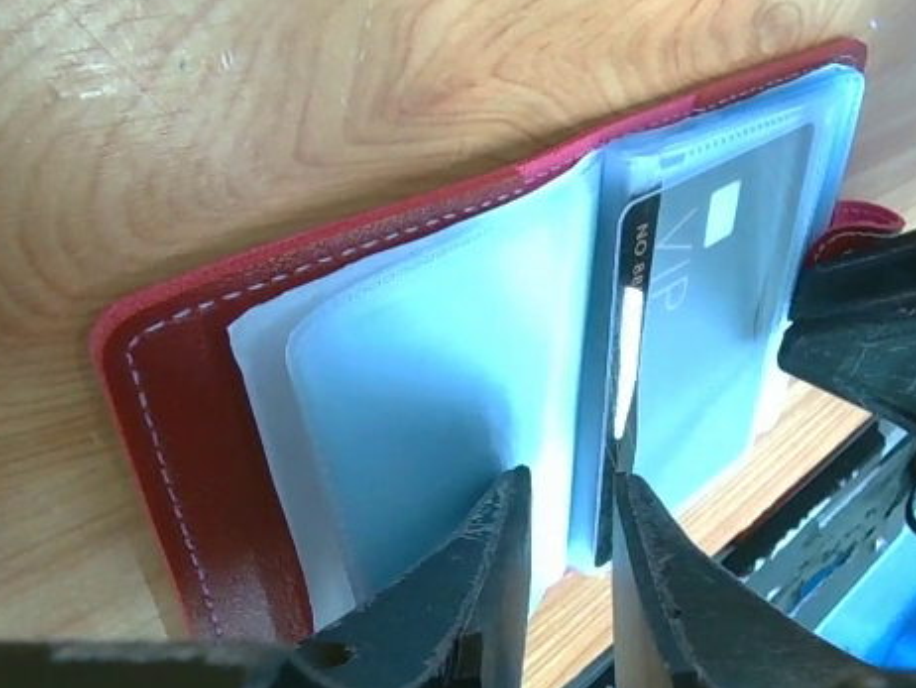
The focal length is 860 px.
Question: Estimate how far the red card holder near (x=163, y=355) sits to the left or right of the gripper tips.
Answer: 44 mm to the left

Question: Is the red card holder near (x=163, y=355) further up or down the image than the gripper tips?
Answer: up

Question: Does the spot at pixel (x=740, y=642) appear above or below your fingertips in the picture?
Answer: below

